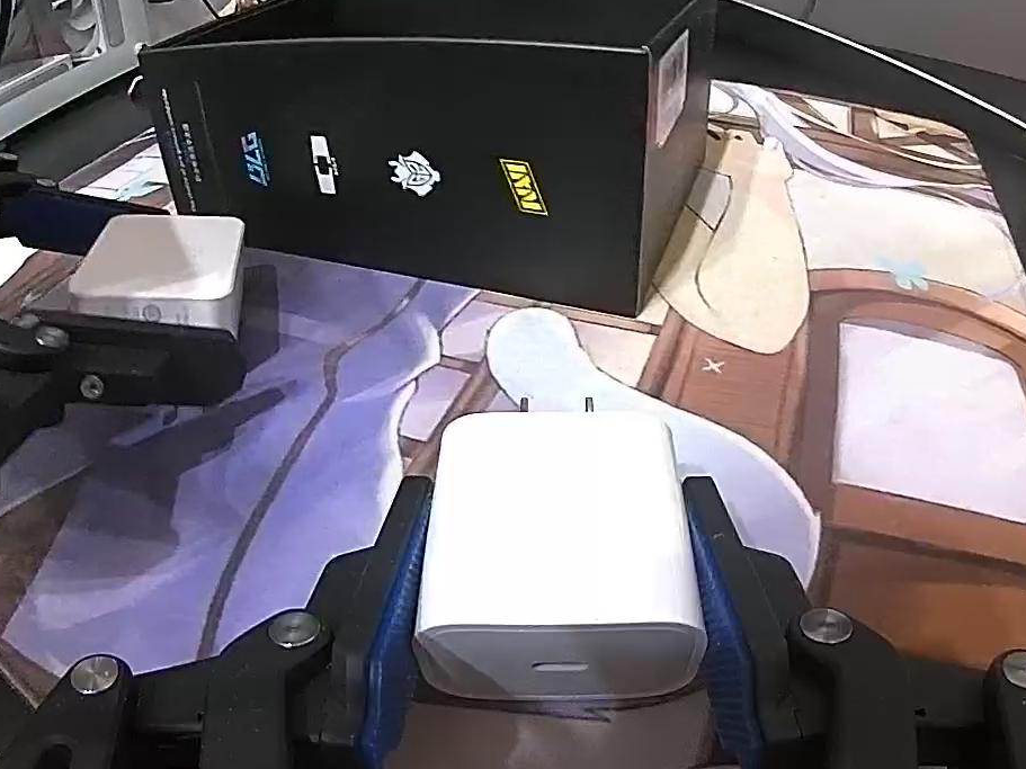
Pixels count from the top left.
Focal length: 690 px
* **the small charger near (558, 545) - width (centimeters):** 4.0
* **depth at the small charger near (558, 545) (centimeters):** 9.7
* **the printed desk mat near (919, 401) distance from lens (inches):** 6.2
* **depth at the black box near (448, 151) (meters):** 0.177
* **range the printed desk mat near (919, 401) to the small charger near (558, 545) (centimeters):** 11.1
